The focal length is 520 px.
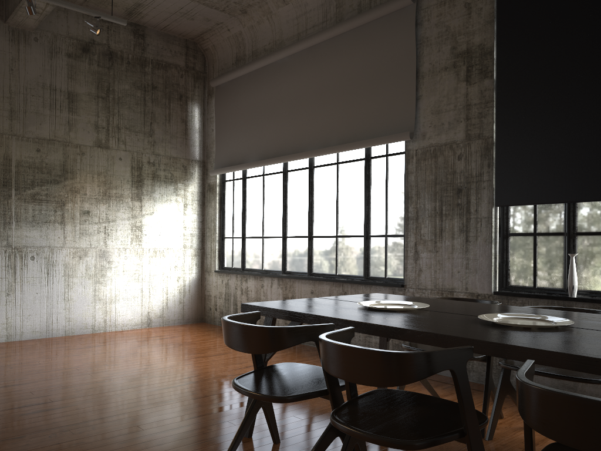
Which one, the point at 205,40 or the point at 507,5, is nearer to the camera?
the point at 507,5

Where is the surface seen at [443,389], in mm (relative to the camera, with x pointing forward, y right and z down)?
(5343, 1468, 1506)

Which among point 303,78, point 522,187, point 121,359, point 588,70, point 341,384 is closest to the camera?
point 341,384

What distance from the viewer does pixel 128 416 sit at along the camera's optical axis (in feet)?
14.4

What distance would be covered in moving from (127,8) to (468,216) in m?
6.41

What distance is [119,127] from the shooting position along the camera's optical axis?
876 cm

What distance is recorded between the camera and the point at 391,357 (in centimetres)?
227

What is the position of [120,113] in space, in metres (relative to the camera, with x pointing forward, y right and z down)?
(8.77, -3.04, -2.18)

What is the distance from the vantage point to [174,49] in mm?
9435

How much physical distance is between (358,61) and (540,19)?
2.38m

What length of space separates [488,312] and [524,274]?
2.00 m

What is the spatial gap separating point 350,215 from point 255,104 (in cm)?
281

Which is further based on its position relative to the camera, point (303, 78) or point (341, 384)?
point (303, 78)

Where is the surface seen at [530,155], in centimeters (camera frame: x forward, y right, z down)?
(521, 231, -87)

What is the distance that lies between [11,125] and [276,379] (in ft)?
21.4

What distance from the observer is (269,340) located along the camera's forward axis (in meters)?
2.94

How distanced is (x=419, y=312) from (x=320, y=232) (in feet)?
13.6

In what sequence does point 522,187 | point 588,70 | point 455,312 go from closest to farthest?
point 455,312, point 588,70, point 522,187

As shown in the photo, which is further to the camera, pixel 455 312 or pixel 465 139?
pixel 465 139

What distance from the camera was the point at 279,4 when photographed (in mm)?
8003

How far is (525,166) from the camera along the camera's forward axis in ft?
17.2

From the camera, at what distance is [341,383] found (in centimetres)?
322

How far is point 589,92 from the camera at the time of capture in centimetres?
481
